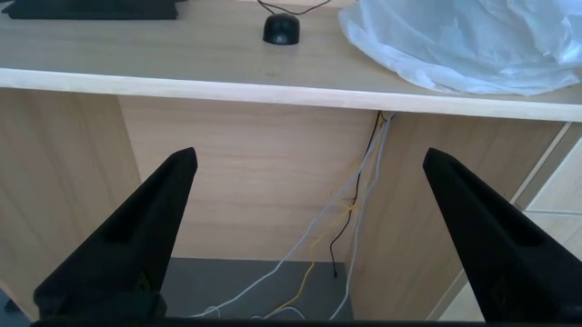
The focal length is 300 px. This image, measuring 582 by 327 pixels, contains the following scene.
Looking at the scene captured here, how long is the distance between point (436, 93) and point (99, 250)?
1.067 feet

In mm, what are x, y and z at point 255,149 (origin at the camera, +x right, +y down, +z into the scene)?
(-103, -70, 904)

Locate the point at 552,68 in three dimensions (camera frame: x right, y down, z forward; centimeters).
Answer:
(24.8, -9.9, 27.2)

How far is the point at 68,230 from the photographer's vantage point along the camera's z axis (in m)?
0.650

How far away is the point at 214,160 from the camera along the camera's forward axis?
92.6 cm

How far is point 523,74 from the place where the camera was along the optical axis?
0.918ft

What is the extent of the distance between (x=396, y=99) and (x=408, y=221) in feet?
1.571

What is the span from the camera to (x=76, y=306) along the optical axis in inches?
2.51

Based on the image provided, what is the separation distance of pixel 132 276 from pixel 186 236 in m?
1.170

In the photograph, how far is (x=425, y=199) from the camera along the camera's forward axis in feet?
2.083

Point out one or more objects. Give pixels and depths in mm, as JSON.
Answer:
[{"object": "bag", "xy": [464, 41], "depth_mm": 277}]

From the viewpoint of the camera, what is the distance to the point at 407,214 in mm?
712

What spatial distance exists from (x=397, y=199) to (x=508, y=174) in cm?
35.7

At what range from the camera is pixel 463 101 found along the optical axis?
11.93 inches

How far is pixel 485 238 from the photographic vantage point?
89 mm

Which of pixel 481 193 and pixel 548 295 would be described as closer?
pixel 548 295

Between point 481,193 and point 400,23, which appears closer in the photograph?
point 481,193

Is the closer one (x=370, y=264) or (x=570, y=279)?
(x=570, y=279)
